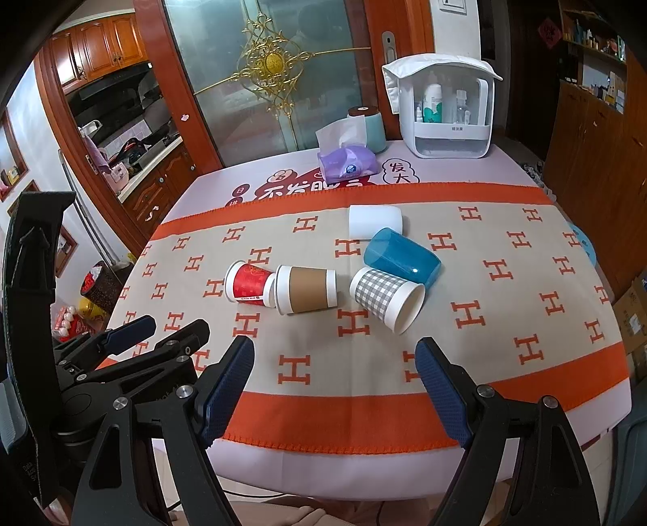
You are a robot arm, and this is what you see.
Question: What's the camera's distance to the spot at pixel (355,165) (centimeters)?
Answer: 57.2 cm.

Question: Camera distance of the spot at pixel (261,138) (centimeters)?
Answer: 78.6 cm.

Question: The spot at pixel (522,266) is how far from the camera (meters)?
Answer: 0.364 m.

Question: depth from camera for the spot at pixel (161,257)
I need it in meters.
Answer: 0.559 m.

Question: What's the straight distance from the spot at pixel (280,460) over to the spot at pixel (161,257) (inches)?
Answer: 23.0 in.

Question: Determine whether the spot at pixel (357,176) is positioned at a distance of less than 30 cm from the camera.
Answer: No.

